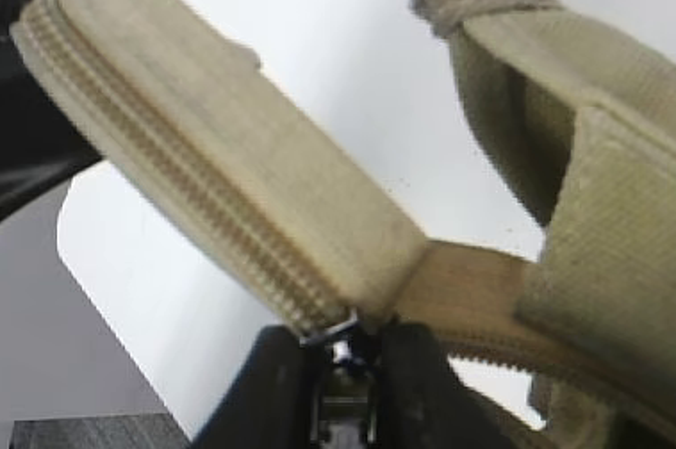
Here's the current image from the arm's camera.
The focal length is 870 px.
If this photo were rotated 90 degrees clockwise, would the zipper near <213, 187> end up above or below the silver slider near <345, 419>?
above

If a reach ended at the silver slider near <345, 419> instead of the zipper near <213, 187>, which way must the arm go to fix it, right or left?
left

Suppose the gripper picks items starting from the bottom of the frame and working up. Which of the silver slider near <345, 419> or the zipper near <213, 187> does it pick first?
the silver slider

